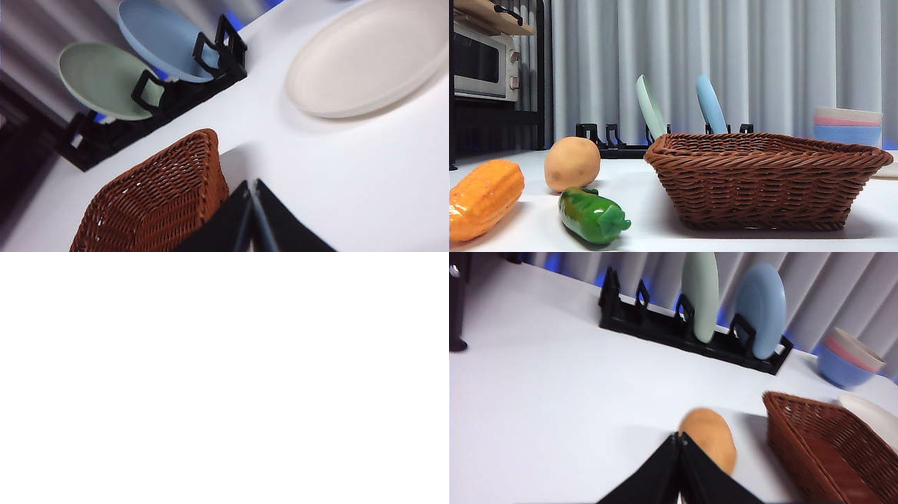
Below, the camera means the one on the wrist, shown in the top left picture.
What offset, measured in the gripper's frame, separates the fingertips from the white plate seen at column 377, row 51 (centimetres)? No need to be exact. Just the number. Positive means right and down and forward. [+15, +0, +30]
How far does the basket seen at column 154, row 209 sit to either side of the jaws (centimetres)? No need to be exact. Just the number. Count right as positive. -12
How far must the end effector move forward until its tips are level with the basket seen at column 154, row 209 (centimetres)? No need to be exact. Just the number. 26
